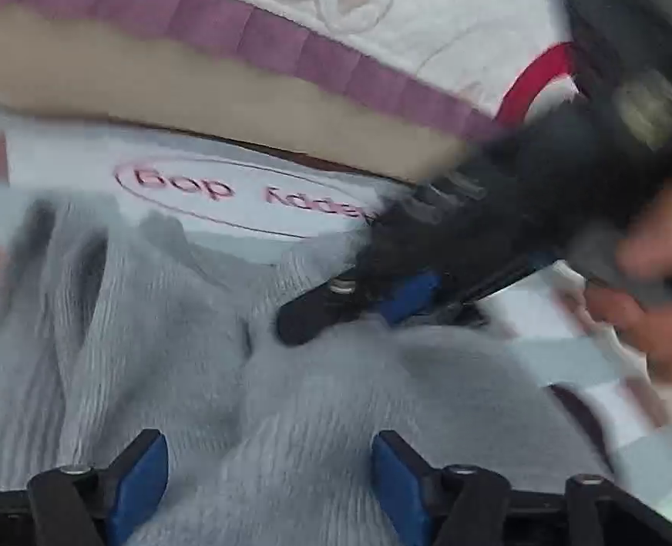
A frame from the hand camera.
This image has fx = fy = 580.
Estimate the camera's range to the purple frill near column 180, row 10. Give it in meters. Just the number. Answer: 0.406
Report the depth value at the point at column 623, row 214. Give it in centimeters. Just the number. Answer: 19.1
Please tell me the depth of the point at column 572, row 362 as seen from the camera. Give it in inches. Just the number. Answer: 21.5
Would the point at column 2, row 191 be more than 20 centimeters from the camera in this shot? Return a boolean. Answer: true
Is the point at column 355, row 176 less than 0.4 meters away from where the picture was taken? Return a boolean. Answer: false
